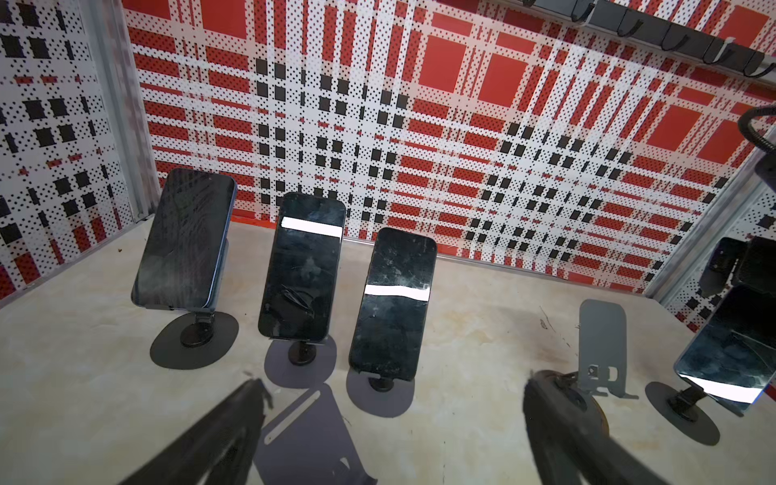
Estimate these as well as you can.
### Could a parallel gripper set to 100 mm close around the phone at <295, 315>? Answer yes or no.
yes

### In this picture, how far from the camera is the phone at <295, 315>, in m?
0.289 m

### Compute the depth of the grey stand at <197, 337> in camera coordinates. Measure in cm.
32.3 cm

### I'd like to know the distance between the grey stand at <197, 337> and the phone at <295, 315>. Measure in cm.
13.7 cm

